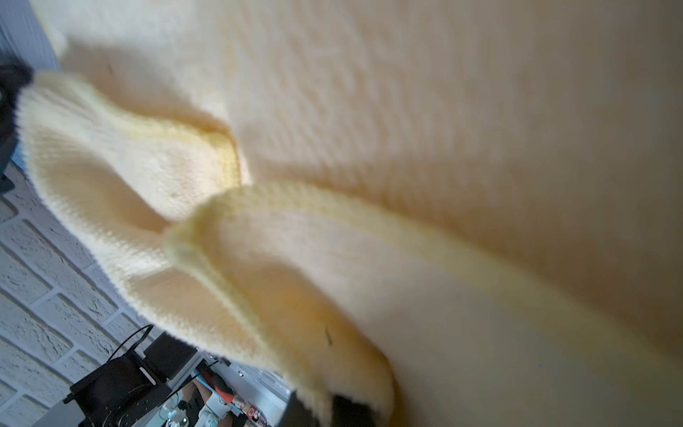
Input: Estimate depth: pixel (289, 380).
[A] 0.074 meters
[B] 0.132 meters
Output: A
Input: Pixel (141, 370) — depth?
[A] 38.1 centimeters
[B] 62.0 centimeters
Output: A
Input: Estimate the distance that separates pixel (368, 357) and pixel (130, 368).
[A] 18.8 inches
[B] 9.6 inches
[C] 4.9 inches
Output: A
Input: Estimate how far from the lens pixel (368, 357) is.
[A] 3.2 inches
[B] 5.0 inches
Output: A
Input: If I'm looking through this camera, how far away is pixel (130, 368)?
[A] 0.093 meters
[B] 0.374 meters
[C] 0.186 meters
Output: B
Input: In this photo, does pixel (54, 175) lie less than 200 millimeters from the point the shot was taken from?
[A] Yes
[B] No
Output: A
